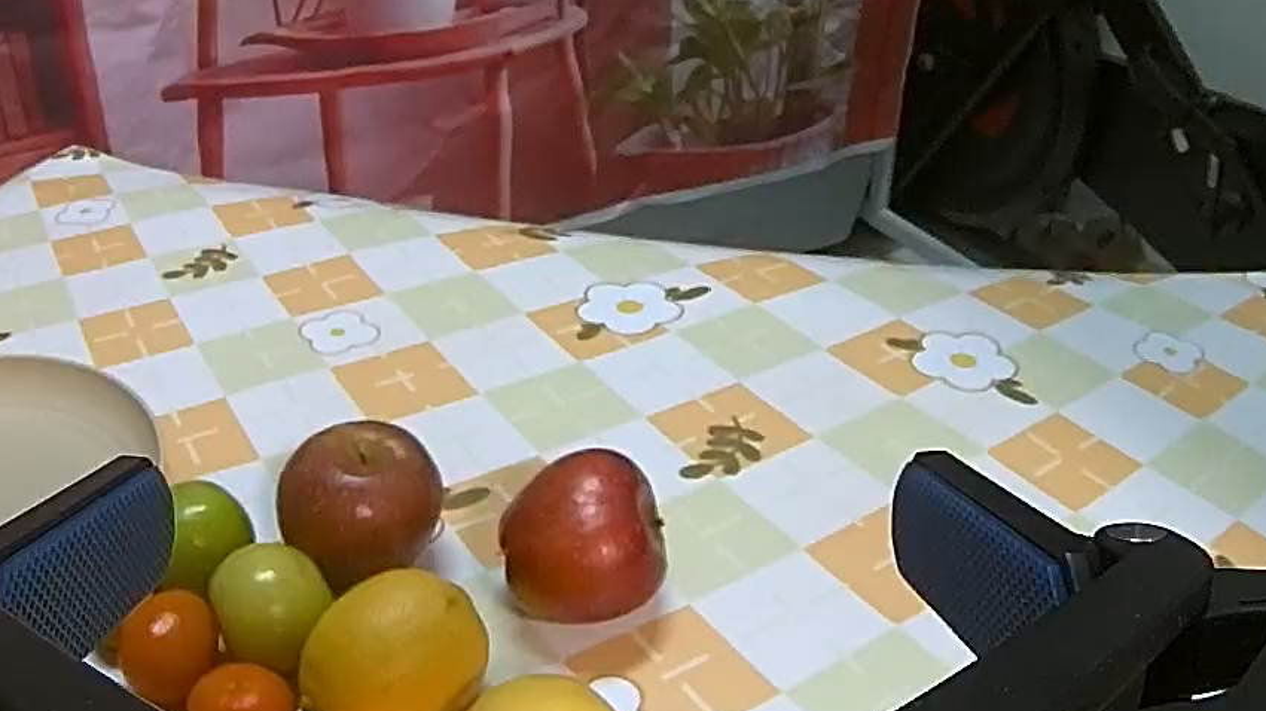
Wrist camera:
Wider than 30 mm? I mean the red apple at (579, 536). Yes.
For this image, determine the depth of the red apple at (579, 536). In mm, please. 367 mm.
I want to know how far the red apple at (579, 536) is from the exercise bike at (1049, 79). In mm, please. 1220 mm.
Need to know the nearer one: the green apple at (272, 595) or the exercise bike. The green apple.
